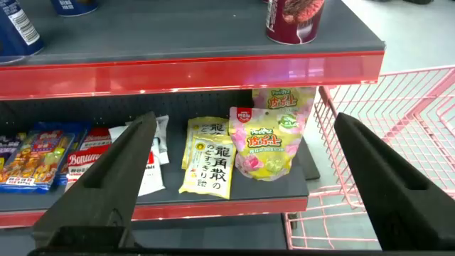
* **the packets span across:** 0.120m
